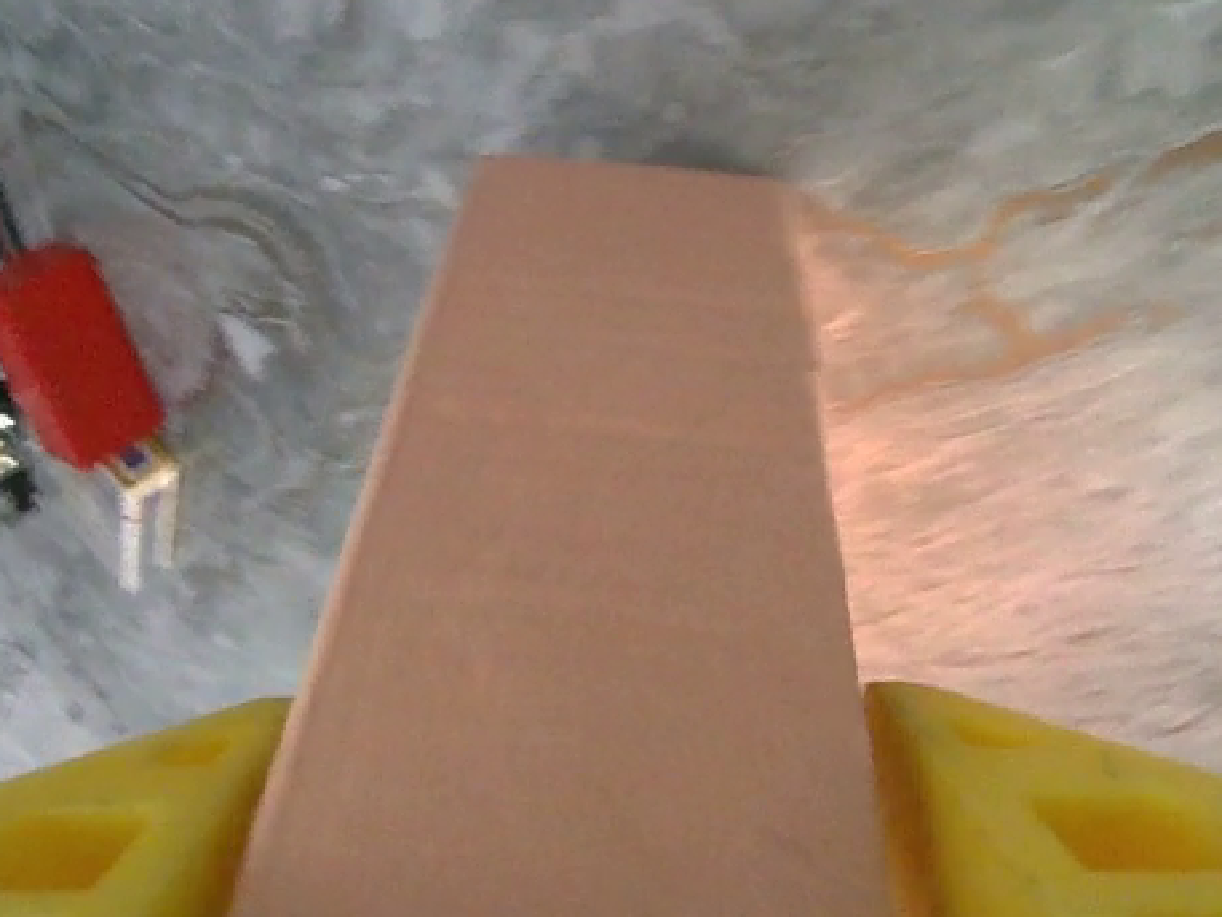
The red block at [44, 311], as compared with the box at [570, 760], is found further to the left in the image.
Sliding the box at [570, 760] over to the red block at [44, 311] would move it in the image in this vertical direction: up.
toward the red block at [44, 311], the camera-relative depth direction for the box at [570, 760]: farther
